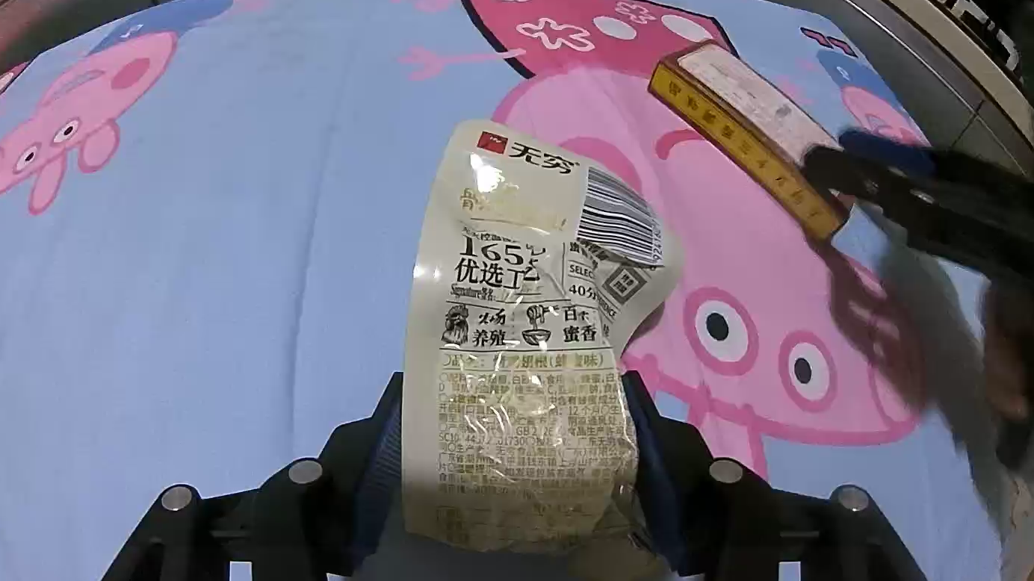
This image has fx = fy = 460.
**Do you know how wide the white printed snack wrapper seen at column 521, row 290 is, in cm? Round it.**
Something like 5cm.

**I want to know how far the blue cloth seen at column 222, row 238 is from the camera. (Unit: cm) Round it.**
The depth is 14cm.

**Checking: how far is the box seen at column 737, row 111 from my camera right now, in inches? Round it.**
8in, roughly.

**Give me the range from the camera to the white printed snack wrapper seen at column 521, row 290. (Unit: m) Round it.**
0.11m, roughly.

